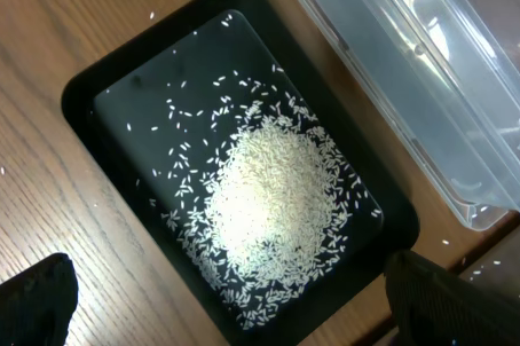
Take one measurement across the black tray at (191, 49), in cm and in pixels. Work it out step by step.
Actual size: about 28.8 cm
Opposite edges: (146, 31), (340, 306)
Apparent size = sqrt((340 - 146)^2 + (306 - 31)^2) = 337 px
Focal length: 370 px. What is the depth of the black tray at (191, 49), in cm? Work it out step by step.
Depth = focal length * actual size / apparent size = 370 * 28.8 / 337 = 31.6 cm
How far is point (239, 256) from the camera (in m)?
0.326
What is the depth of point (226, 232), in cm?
32.5
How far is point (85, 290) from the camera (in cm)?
30.9
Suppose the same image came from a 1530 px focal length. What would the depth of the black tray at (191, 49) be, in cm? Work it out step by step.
Depth = focal length * actual size / apparent size = 1530 * 28.8 / 337 = 130.8 cm
